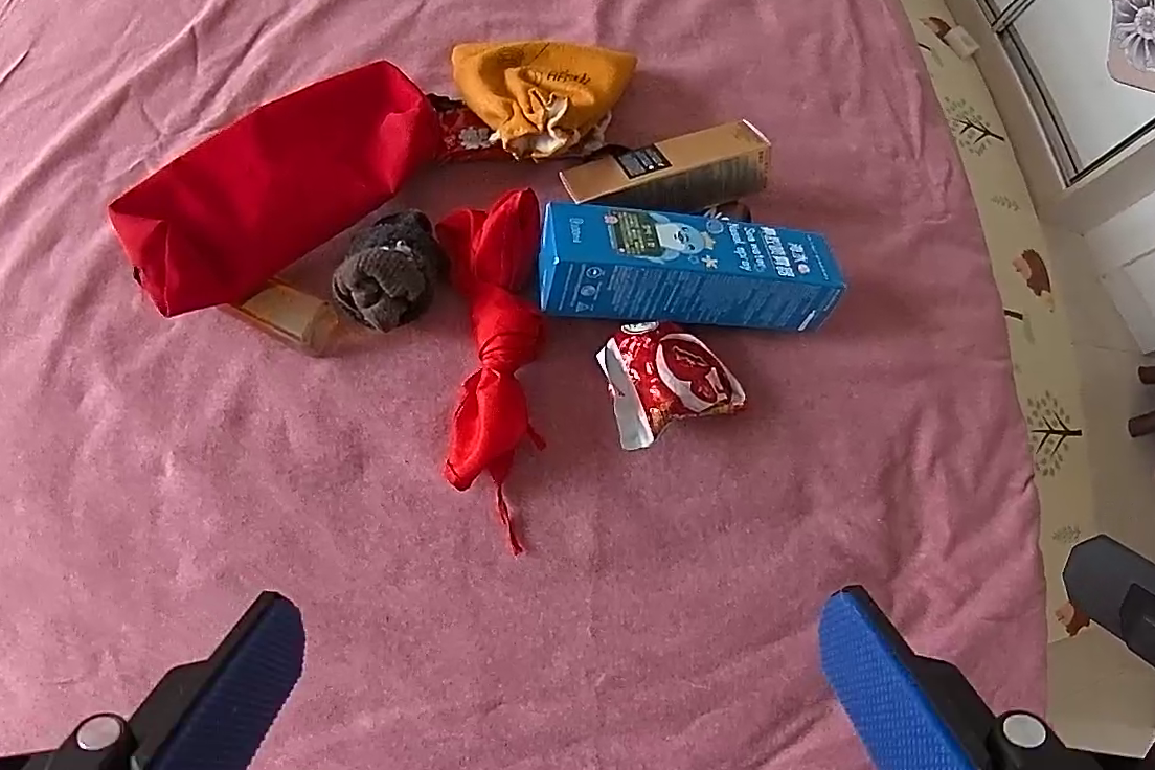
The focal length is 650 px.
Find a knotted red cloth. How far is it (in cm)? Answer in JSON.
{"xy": [493, 345], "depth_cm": 32.9}
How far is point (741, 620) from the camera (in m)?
0.343
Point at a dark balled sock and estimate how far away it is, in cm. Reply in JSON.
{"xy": [388, 269], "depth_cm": 30.7}
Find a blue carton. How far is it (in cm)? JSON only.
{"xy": [688, 264], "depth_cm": 32.7}
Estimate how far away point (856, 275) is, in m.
0.419
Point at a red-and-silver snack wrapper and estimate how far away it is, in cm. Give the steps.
Position in the image: (669, 380)
Endpoints: (644, 324), (683, 418)
Apparent size = sqrt((683 - 644)^2 + (418 - 324)^2) = 102 px
Physical size ≈ 5.5 cm
Distance from the camera = focal length * physical size / apparent size = 650 * 5.5 / 102 = 35.0 cm
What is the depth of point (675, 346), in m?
0.346
